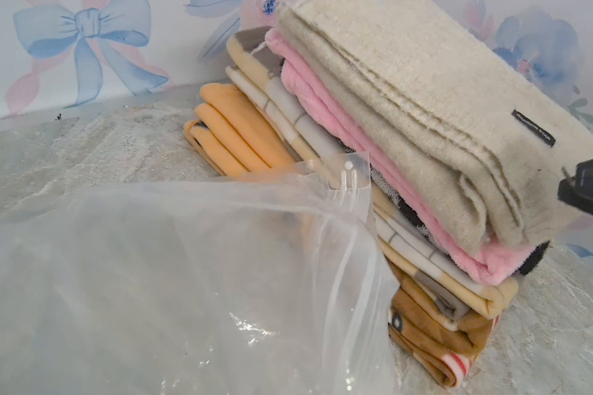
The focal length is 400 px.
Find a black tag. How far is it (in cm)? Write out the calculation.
Pixel: (530, 124)
Endpoints: (513, 110), (554, 144)
Size in pixels = √((554 - 513)² + (144 - 110)²) = 53 px
True size ≈ 5.0 cm
Depth = focal length × true size / size in pixels = 400 × 5.0 / 53 = 37.7 cm
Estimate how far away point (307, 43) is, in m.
0.379
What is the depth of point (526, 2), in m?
0.602
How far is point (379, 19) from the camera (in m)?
0.410
